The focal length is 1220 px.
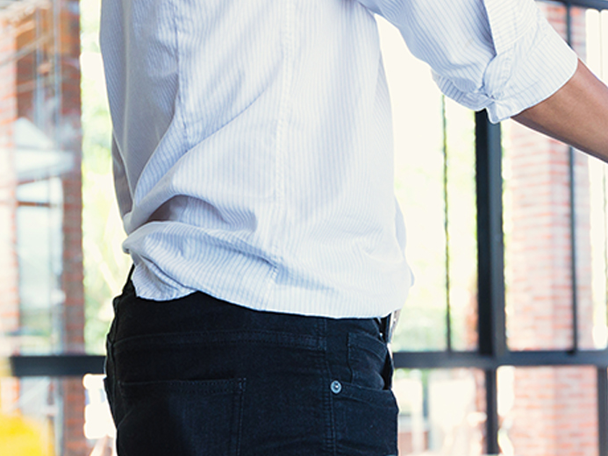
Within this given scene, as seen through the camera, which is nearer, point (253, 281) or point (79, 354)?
point (253, 281)

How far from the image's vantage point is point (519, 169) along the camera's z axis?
6.53m

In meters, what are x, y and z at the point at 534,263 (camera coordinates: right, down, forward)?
(1.23, 0.19, 6.47)

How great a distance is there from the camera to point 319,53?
1.34m

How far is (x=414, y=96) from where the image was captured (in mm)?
6231

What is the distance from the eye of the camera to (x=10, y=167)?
5303mm

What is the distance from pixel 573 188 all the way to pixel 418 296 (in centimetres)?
114

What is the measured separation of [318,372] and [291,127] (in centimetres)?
26

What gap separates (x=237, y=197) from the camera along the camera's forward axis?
128 centimetres

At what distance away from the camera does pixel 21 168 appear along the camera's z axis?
17.5 feet

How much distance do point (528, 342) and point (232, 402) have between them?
17.3 ft

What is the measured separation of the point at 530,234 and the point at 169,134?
17.6ft

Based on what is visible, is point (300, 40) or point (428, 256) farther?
point (428, 256)

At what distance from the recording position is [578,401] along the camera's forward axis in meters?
6.43

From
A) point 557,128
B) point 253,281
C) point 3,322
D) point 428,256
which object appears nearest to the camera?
point 253,281

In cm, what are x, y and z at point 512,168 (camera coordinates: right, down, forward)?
(112, -32, 653)

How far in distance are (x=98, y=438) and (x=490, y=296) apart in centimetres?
204

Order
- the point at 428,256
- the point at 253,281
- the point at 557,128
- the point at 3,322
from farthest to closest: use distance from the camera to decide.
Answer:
the point at 428,256
the point at 3,322
the point at 557,128
the point at 253,281

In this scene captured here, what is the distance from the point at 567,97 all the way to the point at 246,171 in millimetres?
446

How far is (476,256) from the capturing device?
6.23 m

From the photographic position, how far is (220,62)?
1316 millimetres

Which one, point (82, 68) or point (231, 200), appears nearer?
point (231, 200)

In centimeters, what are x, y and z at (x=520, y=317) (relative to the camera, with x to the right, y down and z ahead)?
(114, 47, 638)
